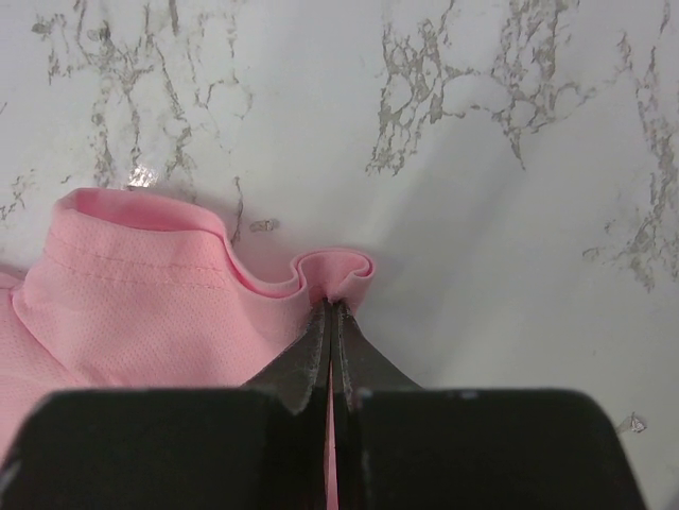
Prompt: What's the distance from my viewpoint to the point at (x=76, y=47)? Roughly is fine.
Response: The camera is 13 cm from the point at (x=76, y=47).

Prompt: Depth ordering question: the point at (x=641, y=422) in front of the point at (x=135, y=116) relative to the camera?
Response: No.

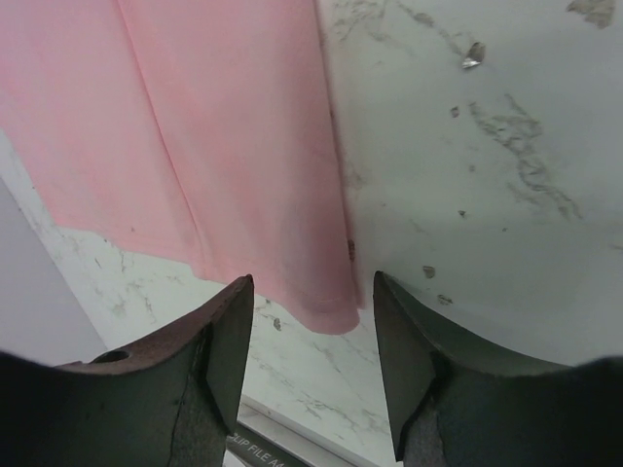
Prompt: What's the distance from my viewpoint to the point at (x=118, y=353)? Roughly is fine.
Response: The camera is 8 cm from the point at (x=118, y=353).

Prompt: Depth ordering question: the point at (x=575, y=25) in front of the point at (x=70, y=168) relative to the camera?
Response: Yes.

